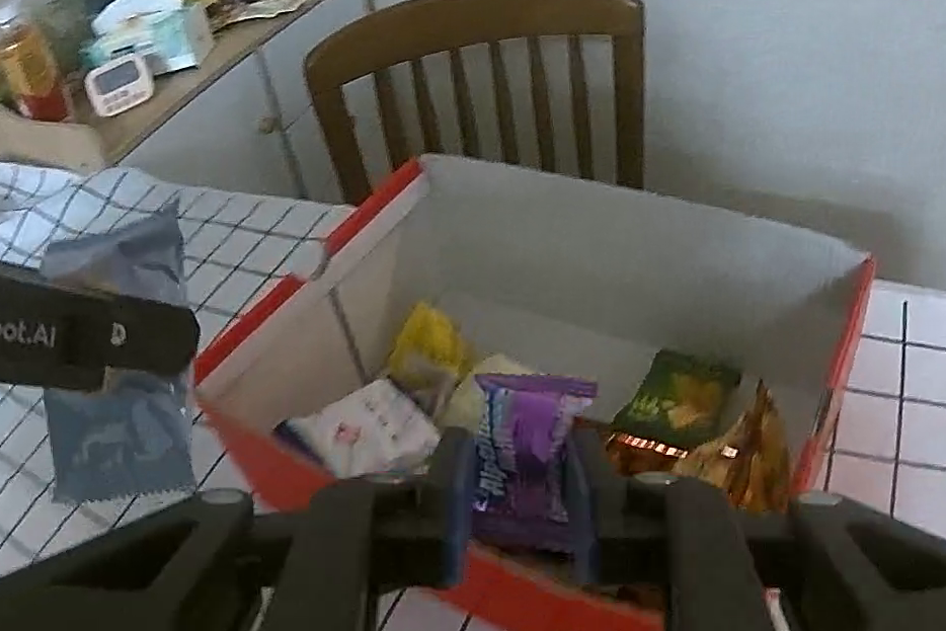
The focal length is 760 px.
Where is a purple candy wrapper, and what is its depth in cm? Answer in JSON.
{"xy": [522, 446], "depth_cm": 13.9}
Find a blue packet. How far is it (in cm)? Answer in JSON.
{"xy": [122, 441], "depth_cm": 18.8}
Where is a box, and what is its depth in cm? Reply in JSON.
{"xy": [572, 277], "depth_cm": 45.7}
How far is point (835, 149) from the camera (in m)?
1.103
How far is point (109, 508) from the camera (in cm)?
40.5
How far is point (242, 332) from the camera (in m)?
0.362
